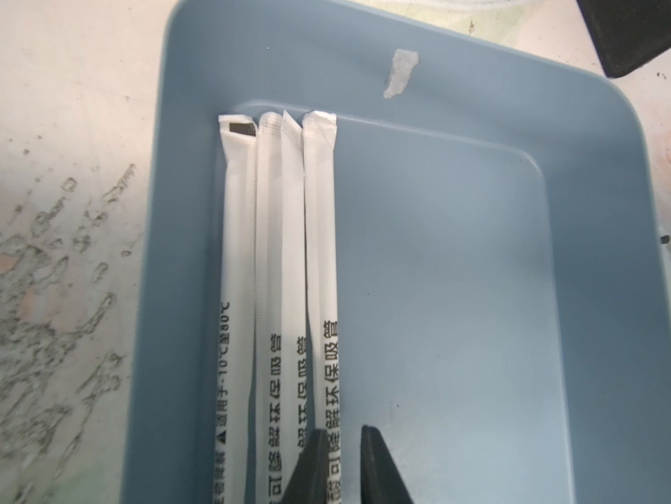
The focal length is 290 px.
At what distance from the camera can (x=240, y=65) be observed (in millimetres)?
108

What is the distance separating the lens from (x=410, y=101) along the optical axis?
128 mm

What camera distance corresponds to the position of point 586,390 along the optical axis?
0.130 m

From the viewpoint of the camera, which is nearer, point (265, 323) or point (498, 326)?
point (265, 323)

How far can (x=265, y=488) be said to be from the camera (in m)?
0.094

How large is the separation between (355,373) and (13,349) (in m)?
0.115

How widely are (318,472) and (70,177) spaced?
0.124 meters

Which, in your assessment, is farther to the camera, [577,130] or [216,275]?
[577,130]

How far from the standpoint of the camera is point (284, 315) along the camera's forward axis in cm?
10.7

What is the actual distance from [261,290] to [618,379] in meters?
0.156

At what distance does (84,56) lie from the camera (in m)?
0.114

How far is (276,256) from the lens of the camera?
11.0 cm

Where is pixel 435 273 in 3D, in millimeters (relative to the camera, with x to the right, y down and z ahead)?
(46, 10, 130)

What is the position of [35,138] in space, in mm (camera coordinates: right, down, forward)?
(-105, -37, 106)

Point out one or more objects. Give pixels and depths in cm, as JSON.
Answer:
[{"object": "storage box", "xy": [599, 225], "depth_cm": 13.3}]

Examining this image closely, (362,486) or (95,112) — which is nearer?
(362,486)

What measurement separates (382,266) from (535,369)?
0.305 ft

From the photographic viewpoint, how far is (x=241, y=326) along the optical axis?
0.104 meters
